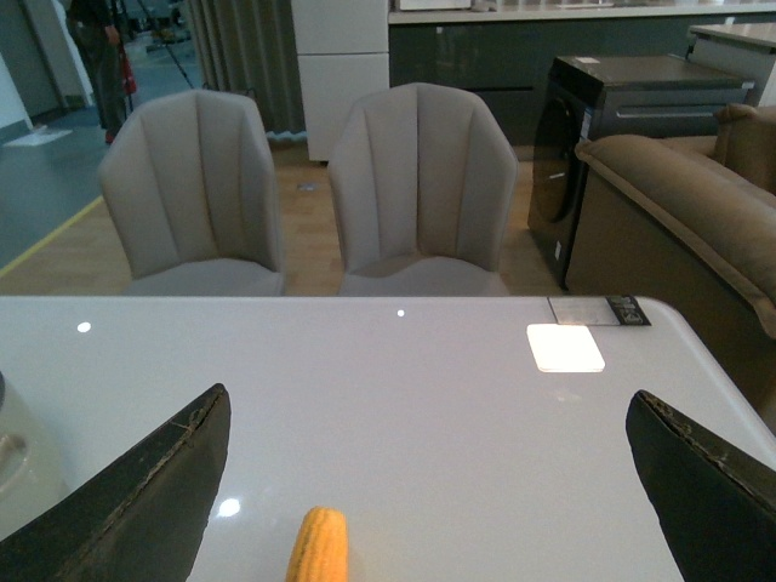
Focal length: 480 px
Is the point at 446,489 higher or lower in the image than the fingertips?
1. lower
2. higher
1
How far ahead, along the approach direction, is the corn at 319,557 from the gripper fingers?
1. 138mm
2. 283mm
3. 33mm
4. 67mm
1
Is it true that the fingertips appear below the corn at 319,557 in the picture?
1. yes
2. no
2
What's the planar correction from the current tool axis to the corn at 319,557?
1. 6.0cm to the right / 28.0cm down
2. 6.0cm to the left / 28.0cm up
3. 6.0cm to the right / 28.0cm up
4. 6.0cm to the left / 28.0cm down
4
